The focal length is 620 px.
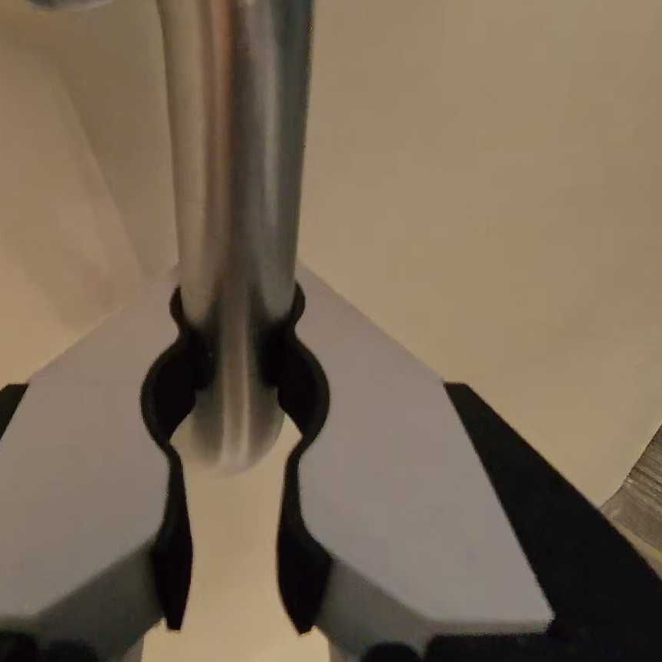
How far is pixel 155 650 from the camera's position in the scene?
27.9 cm

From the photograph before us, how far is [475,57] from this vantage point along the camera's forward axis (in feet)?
0.720

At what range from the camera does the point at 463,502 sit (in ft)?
0.264

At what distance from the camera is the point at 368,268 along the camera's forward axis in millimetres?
239

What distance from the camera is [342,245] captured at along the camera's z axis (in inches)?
8.65

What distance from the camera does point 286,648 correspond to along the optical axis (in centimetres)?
39.2
